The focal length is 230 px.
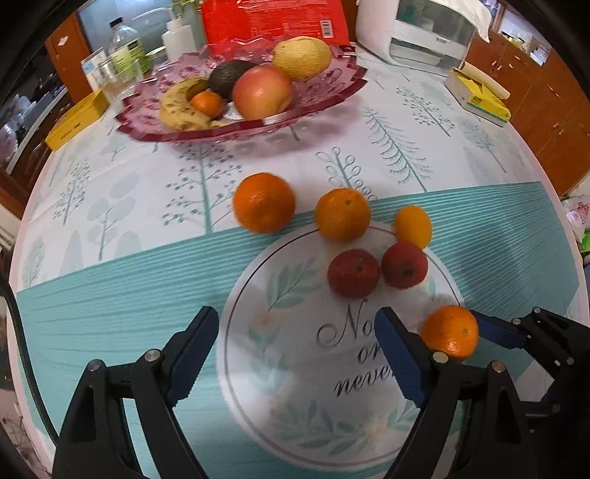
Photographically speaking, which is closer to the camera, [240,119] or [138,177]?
[138,177]

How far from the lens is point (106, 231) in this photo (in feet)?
0.583

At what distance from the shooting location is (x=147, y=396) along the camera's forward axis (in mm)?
49

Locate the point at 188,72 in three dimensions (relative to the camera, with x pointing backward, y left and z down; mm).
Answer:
(-225, 151, -257)

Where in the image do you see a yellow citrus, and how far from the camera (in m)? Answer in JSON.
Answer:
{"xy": [413, 226], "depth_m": 0.153}

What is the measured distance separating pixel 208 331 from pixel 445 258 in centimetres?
19.3

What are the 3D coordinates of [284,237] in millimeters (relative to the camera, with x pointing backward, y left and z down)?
(-176, 7, -9)

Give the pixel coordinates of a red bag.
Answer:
[273, 18]

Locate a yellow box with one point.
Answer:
(479,95)

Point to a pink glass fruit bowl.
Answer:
(236,132)

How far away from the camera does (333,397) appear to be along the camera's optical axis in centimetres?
13.1

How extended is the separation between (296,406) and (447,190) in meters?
0.248

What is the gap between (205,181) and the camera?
0.197m

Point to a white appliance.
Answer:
(417, 33)

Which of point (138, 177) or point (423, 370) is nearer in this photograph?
point (423, 370)

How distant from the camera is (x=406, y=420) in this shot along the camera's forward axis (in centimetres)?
12.1

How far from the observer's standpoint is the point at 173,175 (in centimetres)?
20.1

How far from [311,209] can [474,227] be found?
6.94 inches

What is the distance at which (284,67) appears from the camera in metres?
0.182

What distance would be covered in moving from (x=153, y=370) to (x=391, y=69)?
0.540m

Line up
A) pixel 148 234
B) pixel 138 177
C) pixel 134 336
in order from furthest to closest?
pixel 138 177 > pixel 148 234 > pixel 134 336

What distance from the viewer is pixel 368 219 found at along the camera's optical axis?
0.505ft
